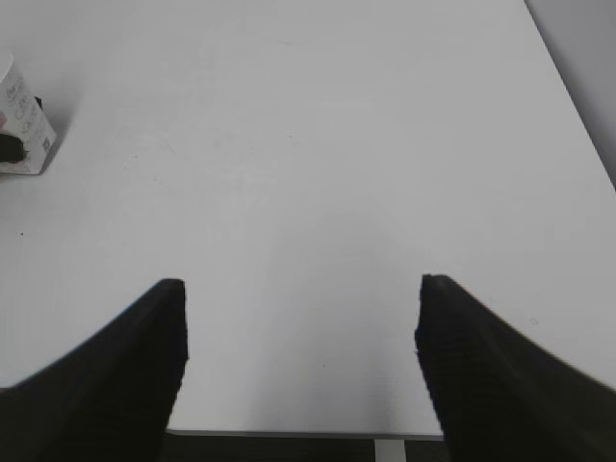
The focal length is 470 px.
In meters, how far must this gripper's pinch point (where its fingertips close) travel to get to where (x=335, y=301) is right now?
0.25

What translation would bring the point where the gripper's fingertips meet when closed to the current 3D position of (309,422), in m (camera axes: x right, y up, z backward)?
(0.001, -0.114, -0.196)

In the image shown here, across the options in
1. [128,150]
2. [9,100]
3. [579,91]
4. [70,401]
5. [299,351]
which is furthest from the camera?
[579,91]

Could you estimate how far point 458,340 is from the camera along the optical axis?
0.10 meters

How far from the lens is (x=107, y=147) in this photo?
457 mm

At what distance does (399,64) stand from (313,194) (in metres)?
0.22

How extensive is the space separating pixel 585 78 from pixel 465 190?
0.24 meters

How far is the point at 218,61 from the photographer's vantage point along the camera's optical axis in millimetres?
541

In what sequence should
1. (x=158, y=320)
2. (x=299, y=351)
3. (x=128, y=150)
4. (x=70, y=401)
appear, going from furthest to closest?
(x=128, y=150) → (x=299, y=351) → (x=158, y=320) → (x=70, y=401)

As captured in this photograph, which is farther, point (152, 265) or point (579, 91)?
point (579, 91)

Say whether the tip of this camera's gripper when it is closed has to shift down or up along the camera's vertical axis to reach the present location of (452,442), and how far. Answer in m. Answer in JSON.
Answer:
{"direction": "down", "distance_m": 0.024}

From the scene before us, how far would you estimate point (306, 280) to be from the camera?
1.244 feet

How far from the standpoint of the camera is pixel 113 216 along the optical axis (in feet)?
1.34

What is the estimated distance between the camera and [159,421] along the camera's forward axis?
0.10m

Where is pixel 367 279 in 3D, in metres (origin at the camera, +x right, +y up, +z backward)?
(0.046, -0.054, -0.382)

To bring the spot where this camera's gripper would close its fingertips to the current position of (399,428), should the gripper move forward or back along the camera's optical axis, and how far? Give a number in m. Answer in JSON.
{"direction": "forward", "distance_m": 0.196}

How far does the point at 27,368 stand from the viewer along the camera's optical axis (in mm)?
330

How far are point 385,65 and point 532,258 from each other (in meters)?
0.27

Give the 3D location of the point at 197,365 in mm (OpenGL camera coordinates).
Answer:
(-80, -108, -336)

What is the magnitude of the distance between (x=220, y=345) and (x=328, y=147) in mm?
219

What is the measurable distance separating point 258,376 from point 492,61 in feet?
1.47

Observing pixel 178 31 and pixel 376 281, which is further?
pixel 178 31

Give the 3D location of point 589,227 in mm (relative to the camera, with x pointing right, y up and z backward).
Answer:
(247, -13, -421)

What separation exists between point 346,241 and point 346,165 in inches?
3.45

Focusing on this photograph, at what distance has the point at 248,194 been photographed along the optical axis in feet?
1.41

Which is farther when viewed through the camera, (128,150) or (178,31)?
(178,31)

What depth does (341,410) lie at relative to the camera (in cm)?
32.2
